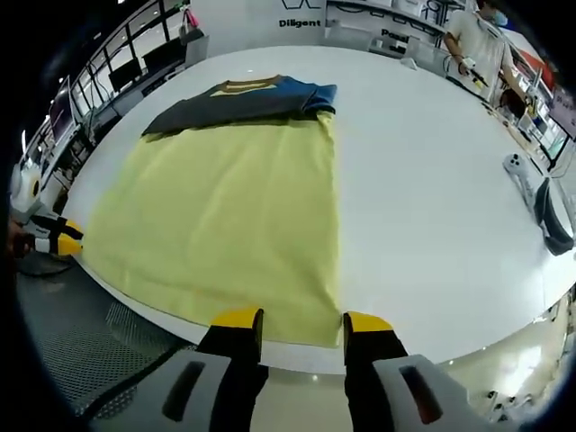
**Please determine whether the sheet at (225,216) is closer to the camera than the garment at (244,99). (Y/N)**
Y

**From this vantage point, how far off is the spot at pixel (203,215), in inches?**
About 6.3in

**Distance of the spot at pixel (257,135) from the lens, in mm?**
About 213mm

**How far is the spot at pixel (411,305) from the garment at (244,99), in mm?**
About 361mm

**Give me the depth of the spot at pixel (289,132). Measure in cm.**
About 21.3cm

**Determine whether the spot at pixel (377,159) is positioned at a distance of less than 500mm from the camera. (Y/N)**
Y

